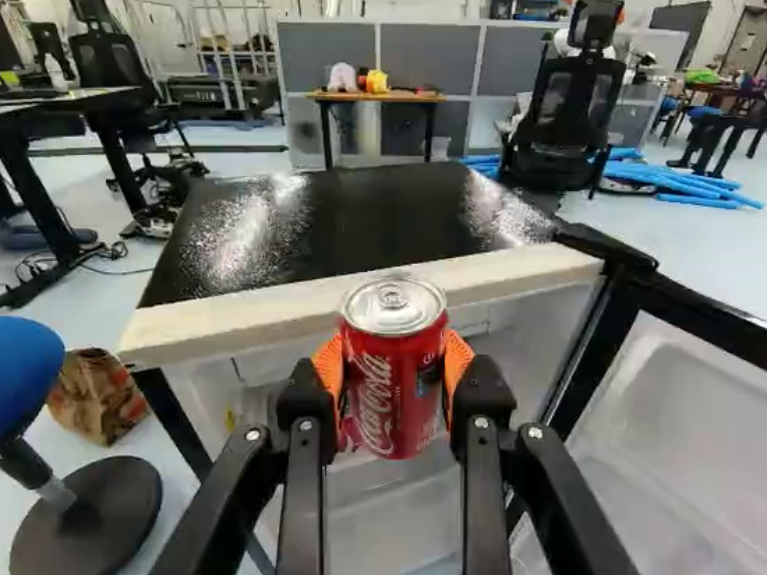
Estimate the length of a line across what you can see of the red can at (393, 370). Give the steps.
Real size: about 10.7 cm
Edge pixels: (393, 274), (393, 458)
Apparent size = 458 - 274 = 184 px
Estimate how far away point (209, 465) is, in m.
0.323
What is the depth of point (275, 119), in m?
5.317
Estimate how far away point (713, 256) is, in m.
2.007
